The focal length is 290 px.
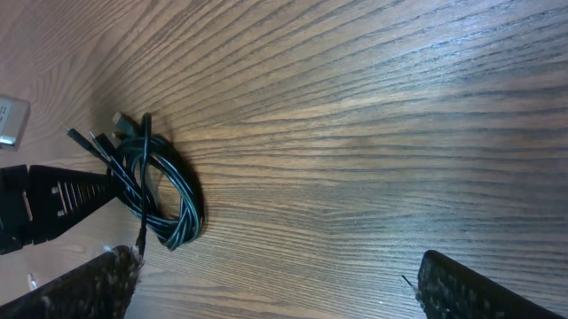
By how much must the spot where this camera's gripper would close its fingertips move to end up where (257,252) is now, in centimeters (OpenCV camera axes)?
(-2.1, 4.9, 16.1)

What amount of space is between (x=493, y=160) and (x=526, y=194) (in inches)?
0.84

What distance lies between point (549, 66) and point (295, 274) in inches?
8.10

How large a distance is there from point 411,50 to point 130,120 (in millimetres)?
282

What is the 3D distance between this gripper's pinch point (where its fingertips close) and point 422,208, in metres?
0.11

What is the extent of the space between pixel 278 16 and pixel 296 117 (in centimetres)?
6.7

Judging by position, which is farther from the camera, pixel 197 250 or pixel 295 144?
pixel 197 250

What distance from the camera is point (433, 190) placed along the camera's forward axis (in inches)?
6.33

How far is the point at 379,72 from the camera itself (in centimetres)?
16.1

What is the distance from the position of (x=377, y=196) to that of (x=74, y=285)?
0.516 feet

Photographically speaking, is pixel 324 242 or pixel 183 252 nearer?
pixel 324 242

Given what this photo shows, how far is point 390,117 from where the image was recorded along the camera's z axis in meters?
0.16

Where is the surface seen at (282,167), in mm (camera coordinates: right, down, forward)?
(1, 7, 215)

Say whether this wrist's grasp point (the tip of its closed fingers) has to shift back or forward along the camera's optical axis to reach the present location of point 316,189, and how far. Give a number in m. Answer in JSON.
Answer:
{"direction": "forward", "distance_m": 0.110}

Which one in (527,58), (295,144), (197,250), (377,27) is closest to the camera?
(527,58)

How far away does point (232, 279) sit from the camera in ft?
0.94

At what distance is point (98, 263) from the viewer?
0.08 m

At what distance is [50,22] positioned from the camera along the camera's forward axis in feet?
1.20

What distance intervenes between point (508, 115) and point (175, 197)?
0.936ft

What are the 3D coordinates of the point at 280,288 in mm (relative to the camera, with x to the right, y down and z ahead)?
(-1, 114, 251)

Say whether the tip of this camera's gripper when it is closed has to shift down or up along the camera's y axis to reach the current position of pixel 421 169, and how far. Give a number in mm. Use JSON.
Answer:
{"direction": "up", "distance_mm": 28}

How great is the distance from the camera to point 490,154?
142 mm

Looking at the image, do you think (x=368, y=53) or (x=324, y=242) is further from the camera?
(x=324, y=242)

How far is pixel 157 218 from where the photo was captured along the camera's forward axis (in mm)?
312

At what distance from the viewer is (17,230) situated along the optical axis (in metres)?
0.22

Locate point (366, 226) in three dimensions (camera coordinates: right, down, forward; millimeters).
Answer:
(56, 45, 190)

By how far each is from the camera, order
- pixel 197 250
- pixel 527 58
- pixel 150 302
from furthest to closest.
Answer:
pixel 150 302 → pixel 197 250 → pixel 527 58
